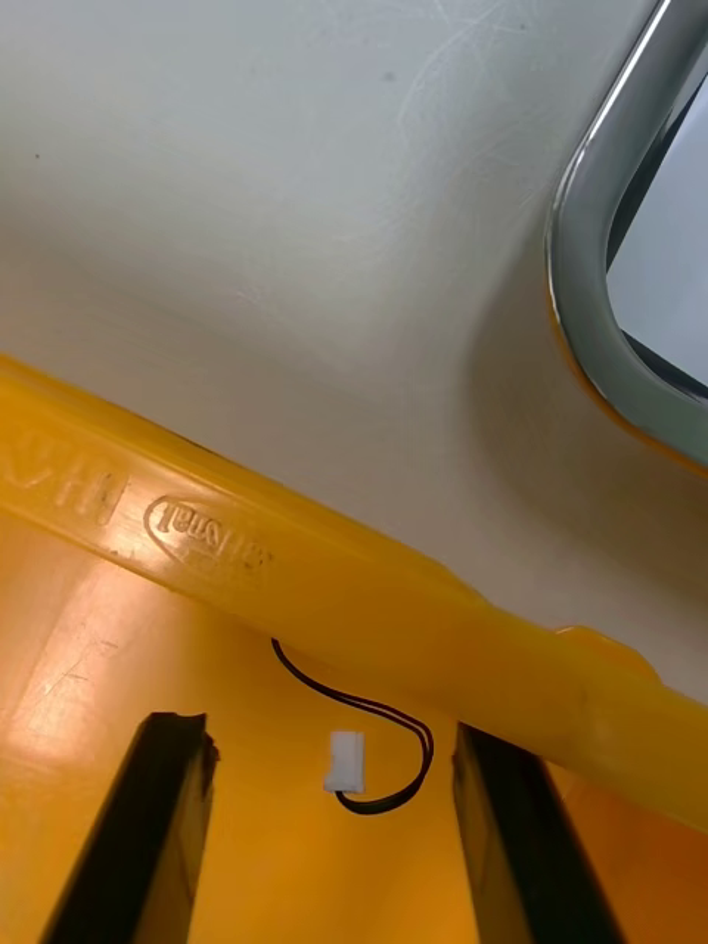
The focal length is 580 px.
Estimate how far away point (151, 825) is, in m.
0.076
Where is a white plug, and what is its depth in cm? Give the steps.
Position in the image: (356, 757)
Endpoints: (344, 730), (344, 794)
Size in the image = 794 − 730 = 64 px
Actual size ≈ 1.7 cm
Distance from the camera = focal length × actual size ÷ size in the image = 580 × 1.7 ÷ 64 = 15.4 cm
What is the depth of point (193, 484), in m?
0.073
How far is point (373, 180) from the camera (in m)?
0.136
